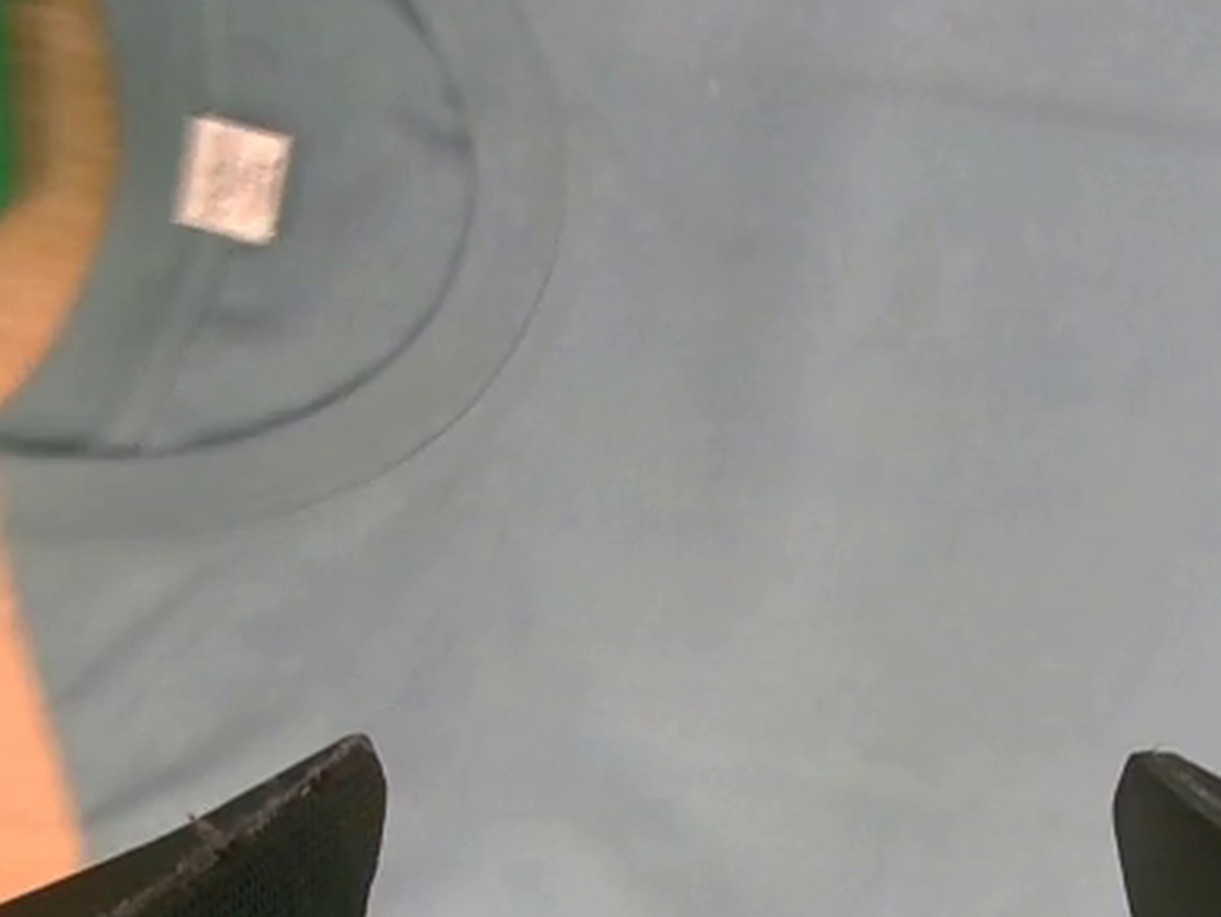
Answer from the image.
Taking the white label as the fixed target, in which direction, right or left, must the darker grey t-shirt near column 858, row 350 travel within the frame?
left
Tell me whether the darker grey t-shirt near column 858, row 350 needs to go down or up in the image to reach the white label.
up
From what you can see, is the white label too wide to fit between fingers opened to 60 millimeters? (Y/N)
N
